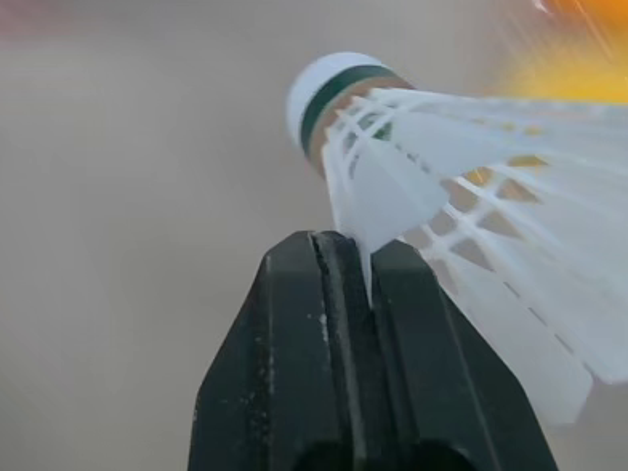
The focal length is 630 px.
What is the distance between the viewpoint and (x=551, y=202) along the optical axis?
117mm

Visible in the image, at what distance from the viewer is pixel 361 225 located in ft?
0.297

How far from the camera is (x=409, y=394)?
0.203 ft

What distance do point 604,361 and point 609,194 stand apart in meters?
0.030

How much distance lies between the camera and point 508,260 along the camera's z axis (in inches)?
4.60

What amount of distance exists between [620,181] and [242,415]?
0.285 feet

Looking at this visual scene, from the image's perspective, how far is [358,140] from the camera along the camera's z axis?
107 millimetres

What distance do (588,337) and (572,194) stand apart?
0.084 feet

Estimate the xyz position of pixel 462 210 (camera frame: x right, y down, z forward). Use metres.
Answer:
(0.030, -0.005, 0.127)

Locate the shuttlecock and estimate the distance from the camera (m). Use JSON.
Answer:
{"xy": [487, 210], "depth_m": 0.123}

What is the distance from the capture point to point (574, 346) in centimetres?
11.3

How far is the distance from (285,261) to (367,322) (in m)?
0.013

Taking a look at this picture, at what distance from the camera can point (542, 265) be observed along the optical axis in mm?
116

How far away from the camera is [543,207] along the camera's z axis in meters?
0.117

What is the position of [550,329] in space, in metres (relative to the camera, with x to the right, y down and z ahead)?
(0.042, 0.016, 0.114)
